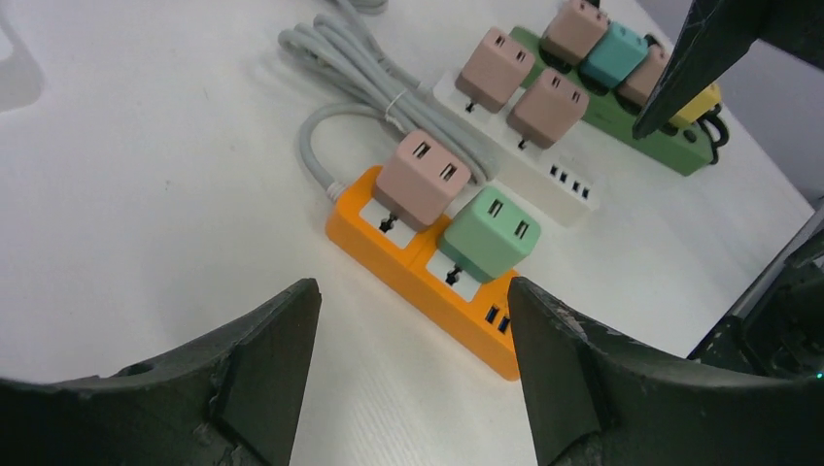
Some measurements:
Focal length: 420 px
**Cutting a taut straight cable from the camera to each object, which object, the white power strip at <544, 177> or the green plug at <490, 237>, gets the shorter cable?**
The green plug.

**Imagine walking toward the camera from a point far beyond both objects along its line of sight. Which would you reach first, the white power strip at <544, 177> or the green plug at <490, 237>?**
The white power strip.

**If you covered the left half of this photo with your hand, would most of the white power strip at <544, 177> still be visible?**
Yes.

